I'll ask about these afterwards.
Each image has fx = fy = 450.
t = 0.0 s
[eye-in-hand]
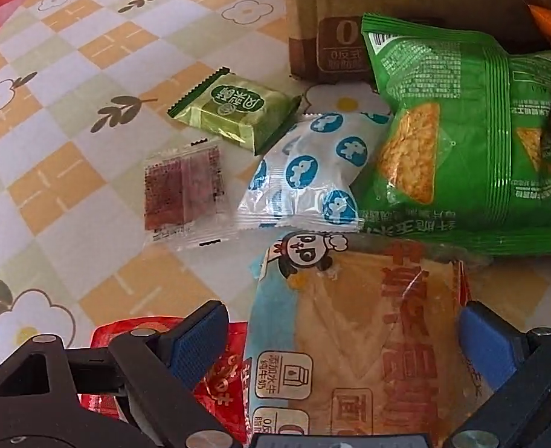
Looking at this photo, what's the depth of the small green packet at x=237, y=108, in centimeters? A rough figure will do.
25 cm
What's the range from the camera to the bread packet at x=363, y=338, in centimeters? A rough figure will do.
15 cm
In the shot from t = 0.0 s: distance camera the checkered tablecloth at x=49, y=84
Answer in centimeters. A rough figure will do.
32 cm
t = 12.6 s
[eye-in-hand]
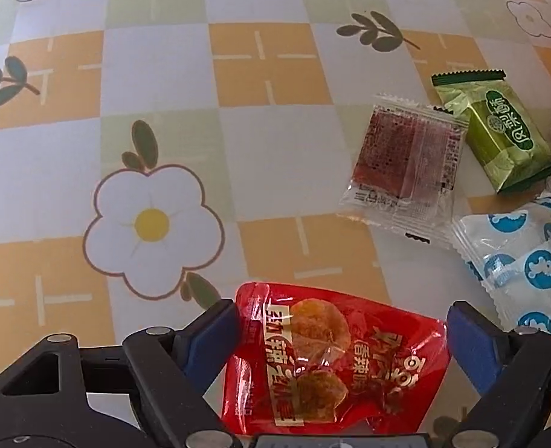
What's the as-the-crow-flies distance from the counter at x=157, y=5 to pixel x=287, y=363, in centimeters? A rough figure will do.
19 cm
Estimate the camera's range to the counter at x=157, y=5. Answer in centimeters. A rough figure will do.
22 cm
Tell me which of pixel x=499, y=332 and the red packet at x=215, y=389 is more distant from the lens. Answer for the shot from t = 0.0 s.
The red packet at x=215, y=389
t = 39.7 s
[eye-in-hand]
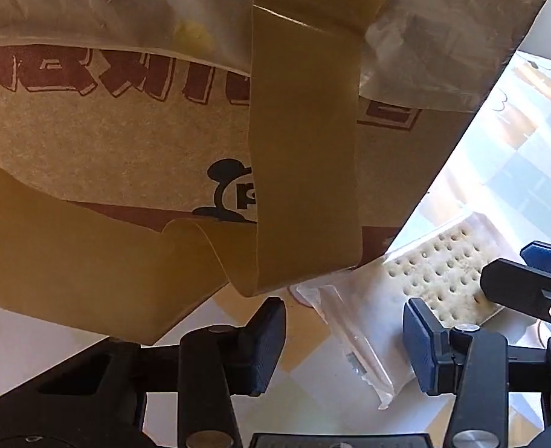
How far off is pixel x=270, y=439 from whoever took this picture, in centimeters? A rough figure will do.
6 cm
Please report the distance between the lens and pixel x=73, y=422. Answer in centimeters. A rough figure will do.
6 cm
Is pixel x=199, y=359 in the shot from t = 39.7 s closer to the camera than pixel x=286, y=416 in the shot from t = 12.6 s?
Yes
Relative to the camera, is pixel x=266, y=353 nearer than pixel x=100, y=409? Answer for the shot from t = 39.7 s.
No
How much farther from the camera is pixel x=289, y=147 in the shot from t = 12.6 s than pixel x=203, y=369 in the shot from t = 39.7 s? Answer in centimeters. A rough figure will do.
11 cm
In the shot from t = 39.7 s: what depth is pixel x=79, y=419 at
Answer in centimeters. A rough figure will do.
6 cm
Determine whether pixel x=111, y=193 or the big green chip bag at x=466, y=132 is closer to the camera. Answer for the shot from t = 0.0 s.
The big green chip bag at x=466, y=132
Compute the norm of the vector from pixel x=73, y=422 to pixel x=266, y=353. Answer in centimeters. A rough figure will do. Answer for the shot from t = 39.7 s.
6 cm
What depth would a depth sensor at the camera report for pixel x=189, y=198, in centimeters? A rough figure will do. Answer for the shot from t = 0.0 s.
24 cm
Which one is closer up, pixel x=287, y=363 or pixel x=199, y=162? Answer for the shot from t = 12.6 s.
Pixel x=287, y=363
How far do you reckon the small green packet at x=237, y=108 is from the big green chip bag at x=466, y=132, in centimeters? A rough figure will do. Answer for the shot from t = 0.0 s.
13 cm
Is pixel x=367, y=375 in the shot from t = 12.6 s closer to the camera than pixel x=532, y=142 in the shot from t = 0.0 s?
Yes
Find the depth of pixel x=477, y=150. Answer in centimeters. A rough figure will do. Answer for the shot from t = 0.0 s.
17 cm
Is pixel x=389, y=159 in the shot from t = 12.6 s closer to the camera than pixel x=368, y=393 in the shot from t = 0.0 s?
No
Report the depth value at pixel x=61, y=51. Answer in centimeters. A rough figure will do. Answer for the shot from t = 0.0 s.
35 cm
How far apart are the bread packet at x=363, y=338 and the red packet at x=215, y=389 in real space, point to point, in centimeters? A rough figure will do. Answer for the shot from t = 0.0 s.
7 cm
